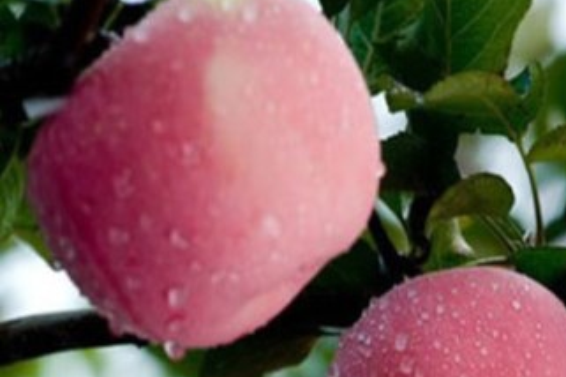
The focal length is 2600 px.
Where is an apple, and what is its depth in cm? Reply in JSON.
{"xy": [208, 164], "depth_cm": 53.9}
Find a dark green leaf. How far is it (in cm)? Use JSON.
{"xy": [300, 321], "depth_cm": 67.2}
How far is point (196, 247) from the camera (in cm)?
54.1
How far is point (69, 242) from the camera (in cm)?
55.0
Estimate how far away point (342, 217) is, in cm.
55.4
